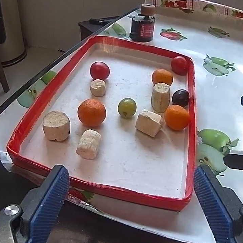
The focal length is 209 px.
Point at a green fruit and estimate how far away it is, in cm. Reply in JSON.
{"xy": [127, 107], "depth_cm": 27.9}
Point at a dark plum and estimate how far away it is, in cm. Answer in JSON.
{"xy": [180, 98], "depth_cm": 31.1}
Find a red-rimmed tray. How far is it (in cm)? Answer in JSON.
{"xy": [190, 134], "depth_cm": 25.9}
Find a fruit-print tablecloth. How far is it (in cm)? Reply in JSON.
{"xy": [242, 67], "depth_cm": 45.6}
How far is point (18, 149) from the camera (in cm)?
21.8
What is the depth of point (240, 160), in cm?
14.9
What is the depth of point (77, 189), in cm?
20.3
